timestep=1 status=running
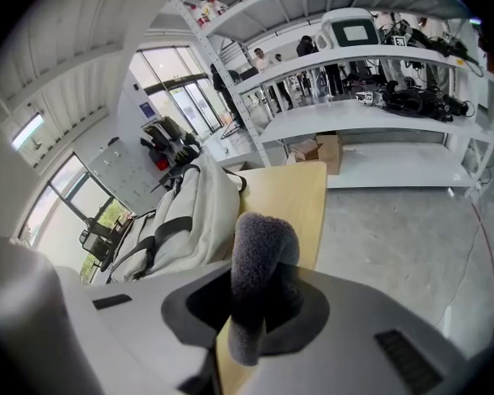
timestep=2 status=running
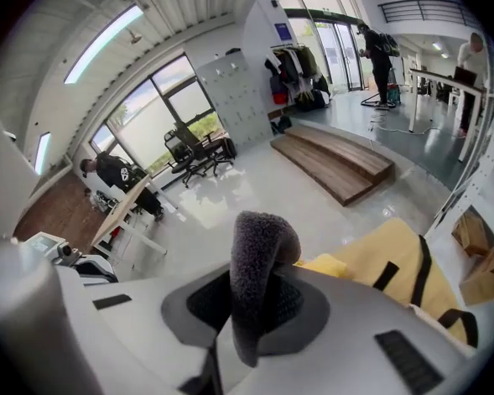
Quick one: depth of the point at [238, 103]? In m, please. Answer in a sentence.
Measured from the camera, the point at [238, 103] is 2.07 meters away.

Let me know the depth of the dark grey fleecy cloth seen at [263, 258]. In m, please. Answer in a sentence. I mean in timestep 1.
The picture puts the dark grey fleecy cloth seen at [263, 258] at a depth of 0.06 meters.

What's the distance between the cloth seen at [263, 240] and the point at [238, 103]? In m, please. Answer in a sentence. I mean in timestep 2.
The distance of the cloth seen at [263, 240] from the point at [238, 103] is about 2.70 meters.

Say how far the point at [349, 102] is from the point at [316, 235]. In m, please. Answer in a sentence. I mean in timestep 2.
The Euclidean distance from the point at [349, 102] to the point at [316, 235] measures 2.97 meters.

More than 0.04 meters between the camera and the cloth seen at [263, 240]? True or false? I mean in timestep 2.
true

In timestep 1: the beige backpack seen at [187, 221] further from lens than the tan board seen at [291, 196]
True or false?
false

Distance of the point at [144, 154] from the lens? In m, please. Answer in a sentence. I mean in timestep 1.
The point at [144, 154] sits 2.57 meters from the camera.

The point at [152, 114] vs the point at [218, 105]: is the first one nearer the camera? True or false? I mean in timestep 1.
true

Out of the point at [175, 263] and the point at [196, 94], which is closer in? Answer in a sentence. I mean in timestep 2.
Between the point at [175, 263] and the point at [196, 94], the lens is nearest to the point at [175, 263].

